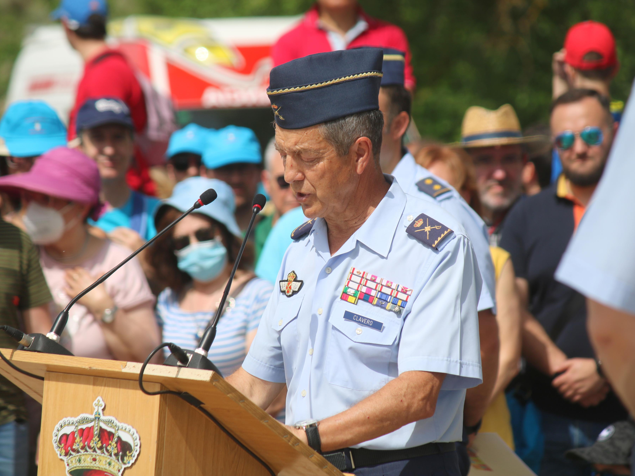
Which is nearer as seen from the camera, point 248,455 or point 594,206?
point 594,206

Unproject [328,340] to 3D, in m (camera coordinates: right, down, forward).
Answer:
(0.04, 0.32, 4.45)

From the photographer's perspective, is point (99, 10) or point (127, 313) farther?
point (99, 10)

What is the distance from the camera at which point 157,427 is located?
367cm

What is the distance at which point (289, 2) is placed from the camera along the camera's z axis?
21907mm

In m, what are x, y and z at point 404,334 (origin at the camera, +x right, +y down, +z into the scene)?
(0.26, 0.29, 4.22)

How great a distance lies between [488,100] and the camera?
57.8ft

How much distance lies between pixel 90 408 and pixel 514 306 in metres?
3.93

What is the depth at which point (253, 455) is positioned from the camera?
14.0 ft

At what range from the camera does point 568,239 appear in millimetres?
8209

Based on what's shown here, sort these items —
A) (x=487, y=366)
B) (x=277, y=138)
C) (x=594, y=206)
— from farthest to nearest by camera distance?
(x=487, y=366) → (x=277, y=138) → (x=594, y=206)

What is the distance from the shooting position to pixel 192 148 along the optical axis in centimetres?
1217

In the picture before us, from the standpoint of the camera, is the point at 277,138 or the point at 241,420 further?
the point at 277,138

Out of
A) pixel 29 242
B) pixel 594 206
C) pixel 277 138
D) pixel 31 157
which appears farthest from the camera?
pixel 31 157

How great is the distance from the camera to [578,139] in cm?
855

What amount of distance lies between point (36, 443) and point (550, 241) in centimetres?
314

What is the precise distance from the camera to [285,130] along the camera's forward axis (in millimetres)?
4574

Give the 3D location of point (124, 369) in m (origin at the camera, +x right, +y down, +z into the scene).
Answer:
(-0.50, 0.34, 3.69)

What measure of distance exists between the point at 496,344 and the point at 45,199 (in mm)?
3241

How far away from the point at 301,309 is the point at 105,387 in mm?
899

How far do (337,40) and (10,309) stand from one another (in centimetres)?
413

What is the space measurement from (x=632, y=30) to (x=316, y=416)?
11868 mm

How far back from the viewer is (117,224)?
990 cm
